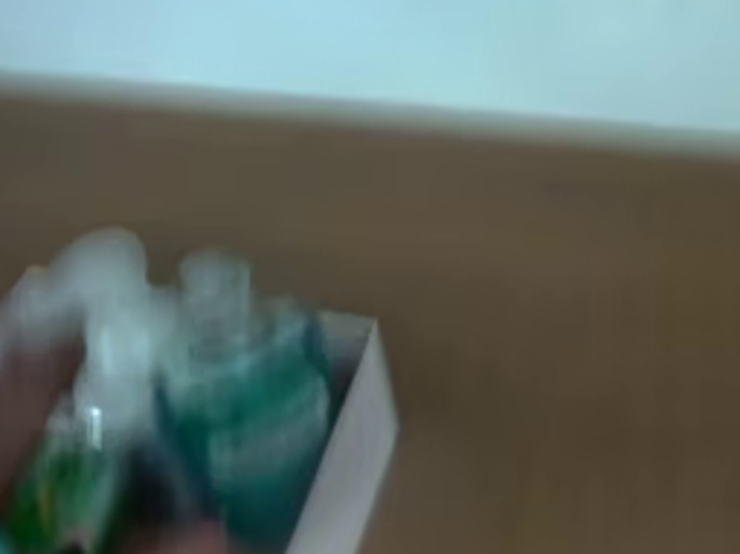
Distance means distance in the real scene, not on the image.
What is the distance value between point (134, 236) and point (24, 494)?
0.220 metres

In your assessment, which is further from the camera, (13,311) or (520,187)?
(520,187)

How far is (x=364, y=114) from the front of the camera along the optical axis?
2.445ft

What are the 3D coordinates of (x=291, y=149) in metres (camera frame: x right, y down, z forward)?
(-0.055, -0.098, 0.743)

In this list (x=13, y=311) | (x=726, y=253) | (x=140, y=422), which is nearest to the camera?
(x=140, y=422)

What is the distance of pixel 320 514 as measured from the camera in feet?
1.434

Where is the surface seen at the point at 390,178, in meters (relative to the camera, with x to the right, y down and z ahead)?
(0.018, -0.073, 0.705)

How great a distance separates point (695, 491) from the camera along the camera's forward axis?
49.8 cm

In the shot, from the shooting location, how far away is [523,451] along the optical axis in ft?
1.748

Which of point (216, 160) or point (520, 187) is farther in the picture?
point (216, 160)

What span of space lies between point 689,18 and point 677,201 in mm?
130

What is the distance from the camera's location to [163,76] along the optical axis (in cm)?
77.2

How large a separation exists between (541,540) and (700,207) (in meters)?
0.281

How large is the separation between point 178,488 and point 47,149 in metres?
0.385

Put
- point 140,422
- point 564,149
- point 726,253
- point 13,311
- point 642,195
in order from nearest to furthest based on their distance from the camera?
point 140,422 → point 13,311 → point 726,253 → point 642,195 → point 564,149

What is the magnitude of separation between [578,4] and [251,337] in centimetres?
34.3

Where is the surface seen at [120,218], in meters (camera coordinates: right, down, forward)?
(-0.171, -0.042, 0.712)

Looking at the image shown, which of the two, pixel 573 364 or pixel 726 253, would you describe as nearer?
pixel 573 364

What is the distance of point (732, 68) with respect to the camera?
0.615 metres

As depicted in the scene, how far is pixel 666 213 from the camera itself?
64.4cm

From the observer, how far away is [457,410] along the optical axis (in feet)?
1.832

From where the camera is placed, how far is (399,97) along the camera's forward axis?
723mm

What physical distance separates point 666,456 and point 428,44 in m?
0.336
